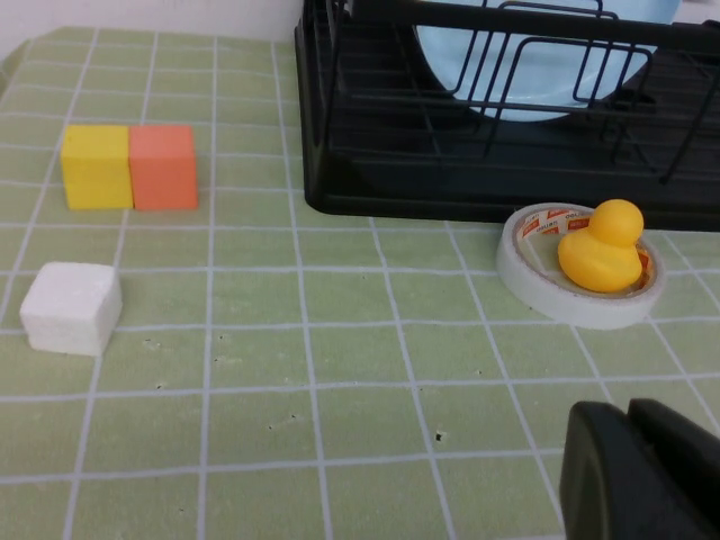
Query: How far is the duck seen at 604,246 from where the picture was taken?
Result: About 41.2 centimeters
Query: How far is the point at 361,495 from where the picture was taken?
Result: About 29.5 centimeters
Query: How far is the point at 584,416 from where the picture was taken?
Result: About 10.5 centimeters
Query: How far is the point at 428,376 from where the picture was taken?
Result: About 35.2 centimeters
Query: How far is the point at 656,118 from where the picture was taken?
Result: About 54.1 centimeters
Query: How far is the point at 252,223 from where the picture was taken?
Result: About 43.6 centimeters
